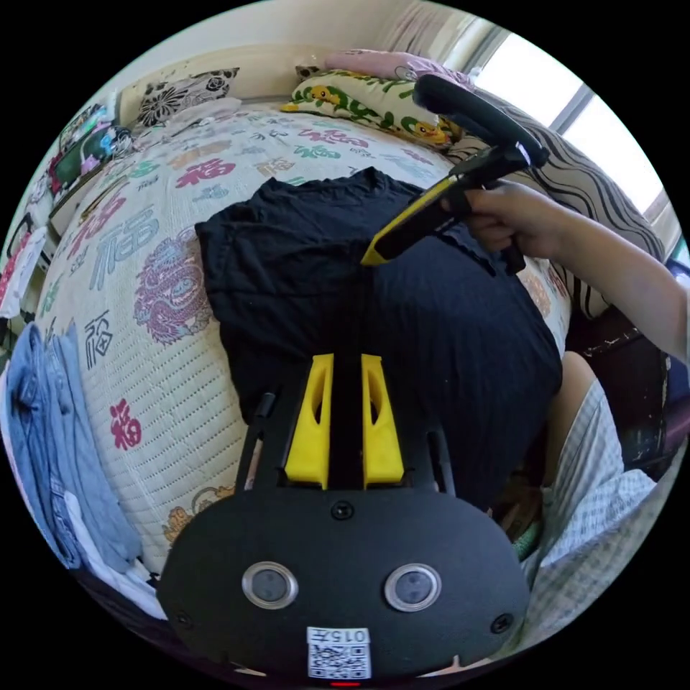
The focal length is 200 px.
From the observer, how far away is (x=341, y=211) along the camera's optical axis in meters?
0.249

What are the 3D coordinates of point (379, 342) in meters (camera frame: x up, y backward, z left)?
(0.010, -0.199, -0.030)

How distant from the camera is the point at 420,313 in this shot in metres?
0.221

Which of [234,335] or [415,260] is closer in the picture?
[234,335]

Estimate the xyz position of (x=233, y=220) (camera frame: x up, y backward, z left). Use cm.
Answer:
(17.4, -20.6, 15.1)

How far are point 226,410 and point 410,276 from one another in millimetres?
250

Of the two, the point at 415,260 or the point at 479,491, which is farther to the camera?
the point at 415,260

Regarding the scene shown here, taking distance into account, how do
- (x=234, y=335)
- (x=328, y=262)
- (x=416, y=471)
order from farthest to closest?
(x=328, y=262) → (x=234, y=335) → (x=416, y=471)

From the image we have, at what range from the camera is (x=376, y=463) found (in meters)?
0.064

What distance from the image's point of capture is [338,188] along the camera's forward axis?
0.897 feet

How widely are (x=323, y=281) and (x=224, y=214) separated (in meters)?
0.180

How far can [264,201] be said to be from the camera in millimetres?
225

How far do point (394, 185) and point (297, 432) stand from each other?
1.437 ft

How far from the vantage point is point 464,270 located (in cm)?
27.8

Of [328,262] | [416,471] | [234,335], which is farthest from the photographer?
[328,262]

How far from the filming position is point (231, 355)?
0.167 m

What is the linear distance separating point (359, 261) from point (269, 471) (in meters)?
0.221

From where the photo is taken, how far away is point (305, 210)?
235mm

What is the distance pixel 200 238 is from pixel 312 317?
0.185 metres

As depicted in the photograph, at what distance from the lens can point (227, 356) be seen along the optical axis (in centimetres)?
16.7

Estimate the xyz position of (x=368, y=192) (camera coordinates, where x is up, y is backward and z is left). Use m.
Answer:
(0.277, -0.285, -0.034)
